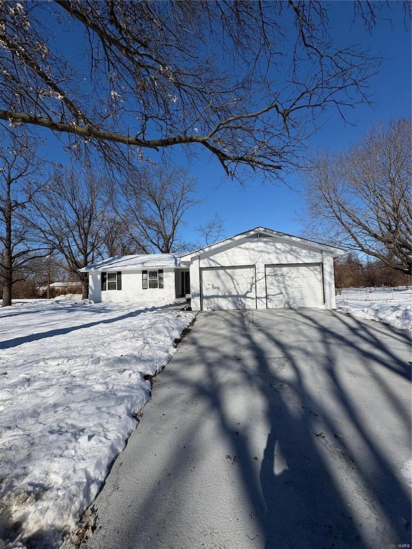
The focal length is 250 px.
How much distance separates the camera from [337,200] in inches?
557

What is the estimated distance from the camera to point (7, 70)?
3.35 meters

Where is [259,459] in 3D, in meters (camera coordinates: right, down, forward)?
(0.47, 1.61, 2.18)

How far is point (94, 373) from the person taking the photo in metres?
3.94

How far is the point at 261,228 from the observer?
37.1ft

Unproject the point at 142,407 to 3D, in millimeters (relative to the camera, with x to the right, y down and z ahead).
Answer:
(-786, 1653, 3090)

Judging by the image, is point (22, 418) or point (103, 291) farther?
point (103, 291)

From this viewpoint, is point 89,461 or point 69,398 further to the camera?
point 69,398

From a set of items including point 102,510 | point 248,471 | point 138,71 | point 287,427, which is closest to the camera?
point 102,510

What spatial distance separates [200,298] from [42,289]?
35.0 metres

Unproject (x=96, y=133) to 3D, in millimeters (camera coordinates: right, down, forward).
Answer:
(-1800, -2325, 4109)

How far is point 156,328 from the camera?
22.0 feet

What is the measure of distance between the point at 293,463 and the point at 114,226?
25077mm

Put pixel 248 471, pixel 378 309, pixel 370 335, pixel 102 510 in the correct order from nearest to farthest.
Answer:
pixel 102 510 → pixel 248 471 → pixel 370 335 → pixel 378 309

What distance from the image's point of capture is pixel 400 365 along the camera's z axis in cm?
445

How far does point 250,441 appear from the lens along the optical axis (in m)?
2.40

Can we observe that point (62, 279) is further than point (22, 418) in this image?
Yes

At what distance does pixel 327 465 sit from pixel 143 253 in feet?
88.7

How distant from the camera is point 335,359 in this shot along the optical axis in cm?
470

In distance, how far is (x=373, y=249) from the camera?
14.1 metres

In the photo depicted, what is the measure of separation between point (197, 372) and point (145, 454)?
6.43ft

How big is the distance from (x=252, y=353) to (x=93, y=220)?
21.8m

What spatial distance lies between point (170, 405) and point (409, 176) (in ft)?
50.0
